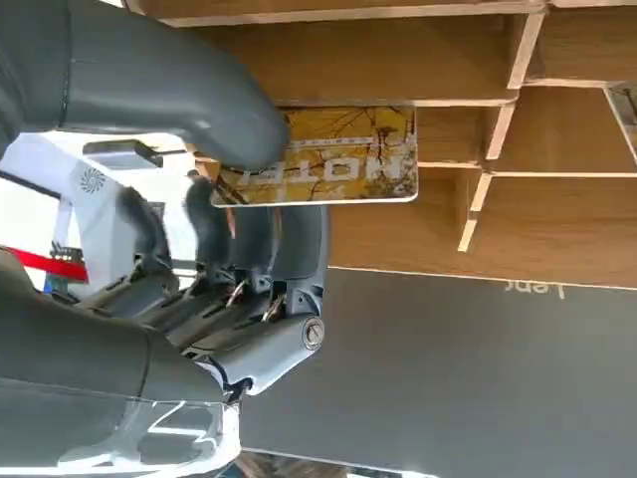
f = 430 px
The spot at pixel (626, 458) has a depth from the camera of 24cm.
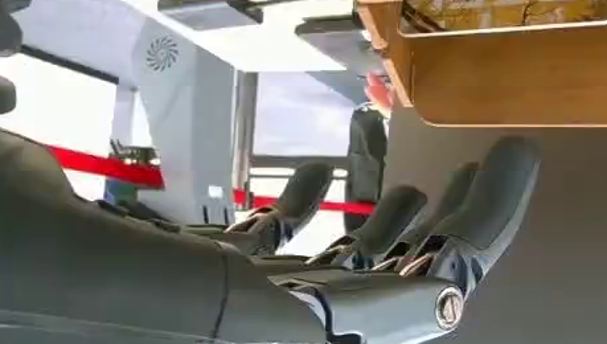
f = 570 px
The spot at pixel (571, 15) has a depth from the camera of 11cm.
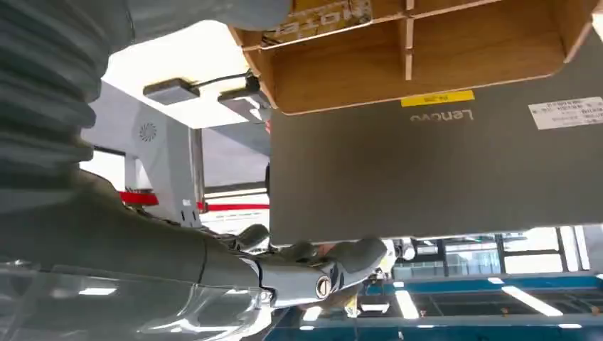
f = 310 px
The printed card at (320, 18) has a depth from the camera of 15cm.
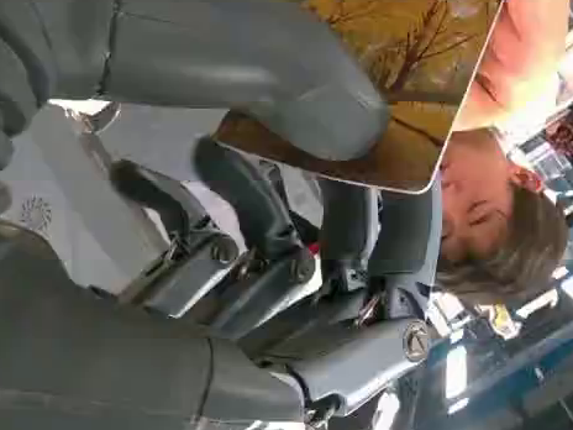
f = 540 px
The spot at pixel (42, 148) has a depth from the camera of 155cm.
